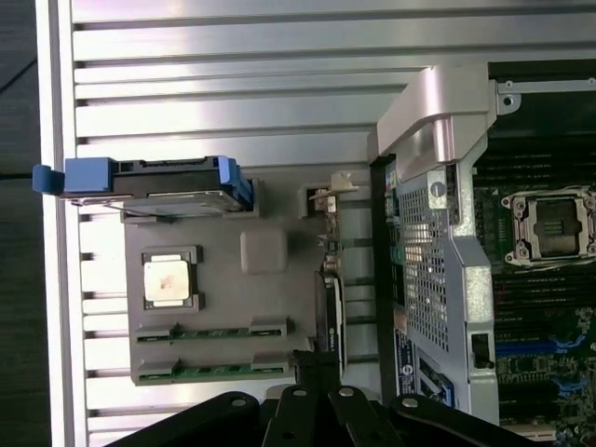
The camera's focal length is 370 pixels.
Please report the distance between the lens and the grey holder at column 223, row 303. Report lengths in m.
about 0.367 m
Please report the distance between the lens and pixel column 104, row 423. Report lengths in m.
about 0.370 m
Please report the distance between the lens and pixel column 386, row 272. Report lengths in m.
about 0.361 m
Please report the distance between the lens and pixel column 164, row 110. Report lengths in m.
about 0.381 m
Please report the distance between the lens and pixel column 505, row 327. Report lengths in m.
about 0.360 m
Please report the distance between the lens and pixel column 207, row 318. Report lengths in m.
about 0.366 m
